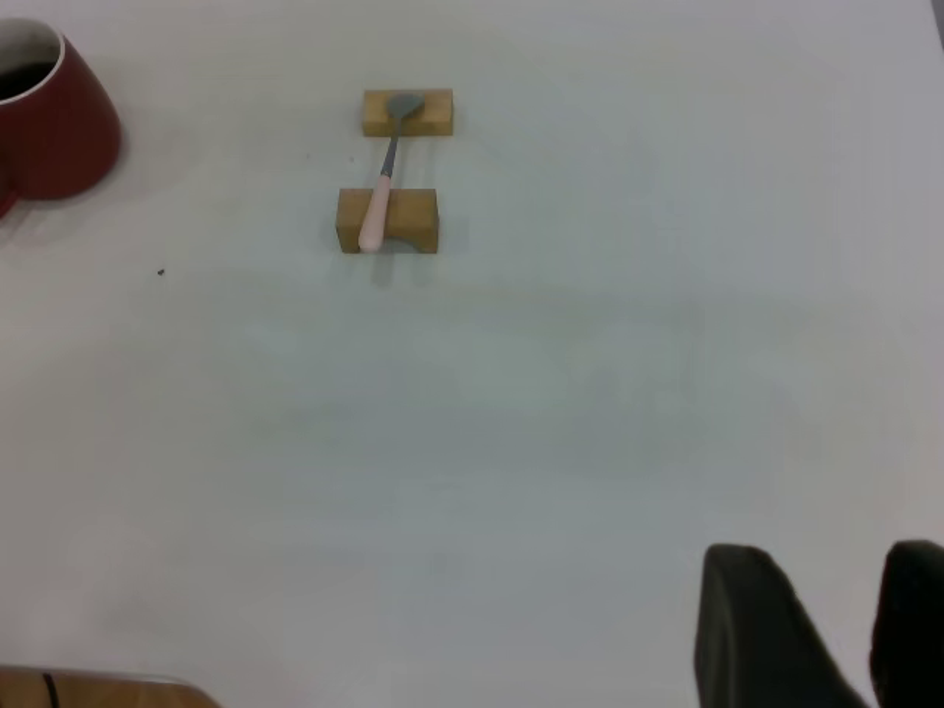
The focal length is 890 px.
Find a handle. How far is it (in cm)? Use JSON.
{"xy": [372, 229], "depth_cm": 52.7}
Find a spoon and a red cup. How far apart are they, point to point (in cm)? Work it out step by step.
Spoon: pixel (401, 103), depth ~ 60.4 cm
Red cup: pixel (61, 129), depth ~ 56.2 cm
Offset across the image ~ 21.0 cm
Depth offset = 60.4 - 56.2 = 4.2 cm
Straight-line distance = sqrt(offset across the image**2 + depth offset**2) = sqrt(21.0**2 + 4.2**2) = 21.4 cm
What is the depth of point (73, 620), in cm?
46.2
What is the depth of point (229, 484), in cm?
49.6
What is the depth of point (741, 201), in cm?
58.0
